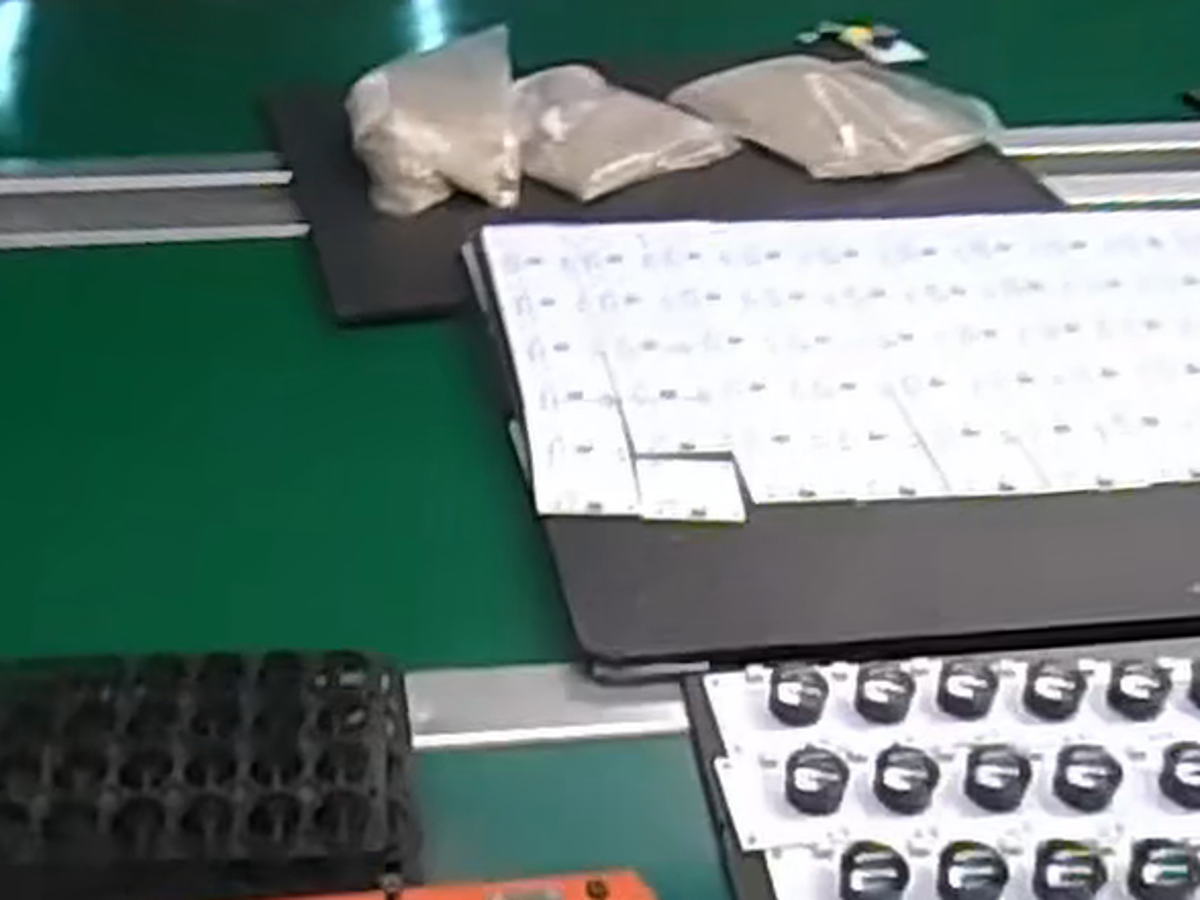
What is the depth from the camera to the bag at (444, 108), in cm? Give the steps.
Edges: (498, 24), (498, 208)
Real span across the line of sight ≈ 12.6 cm
Apparent span = 208 - 24 = 184 px
Focal length ≈ 1450 px
Depth = focal length · real span / apparent span = 1450 · 12.6 / 184 = 99.3 cm
